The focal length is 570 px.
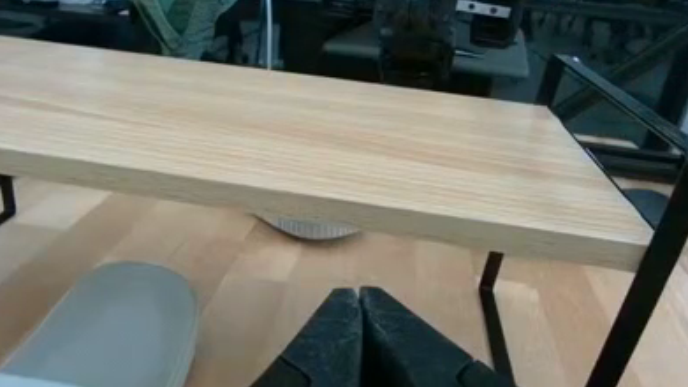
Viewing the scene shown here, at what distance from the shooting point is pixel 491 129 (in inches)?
12.54

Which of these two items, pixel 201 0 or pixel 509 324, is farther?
pixel 201 0

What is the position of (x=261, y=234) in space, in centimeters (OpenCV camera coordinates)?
(-7.2, 3.6, 48.8)

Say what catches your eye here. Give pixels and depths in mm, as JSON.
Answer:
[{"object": "grey slide", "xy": [90, 333], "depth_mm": 299}]

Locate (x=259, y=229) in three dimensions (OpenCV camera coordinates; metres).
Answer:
(-0.075, 0.032, 0.495)

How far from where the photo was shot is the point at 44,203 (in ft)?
1.609

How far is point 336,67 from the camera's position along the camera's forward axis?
1020 millimetres

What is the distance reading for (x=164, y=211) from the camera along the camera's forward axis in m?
0.506

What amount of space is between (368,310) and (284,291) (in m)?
0.325

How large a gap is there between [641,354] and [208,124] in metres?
0.325

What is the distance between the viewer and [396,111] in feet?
1.086

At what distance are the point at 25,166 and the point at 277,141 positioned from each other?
0.104m

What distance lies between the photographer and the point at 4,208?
0.467m

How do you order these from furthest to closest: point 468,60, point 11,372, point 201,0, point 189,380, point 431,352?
1. point 468,60
2. point 201,0
3. point 189,380
4. point 11,372
5. point 431,352

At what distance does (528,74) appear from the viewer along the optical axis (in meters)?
1.002

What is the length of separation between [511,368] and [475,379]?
0.315 meters

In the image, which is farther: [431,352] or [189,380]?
[189,380]

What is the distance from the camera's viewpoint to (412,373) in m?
0.071
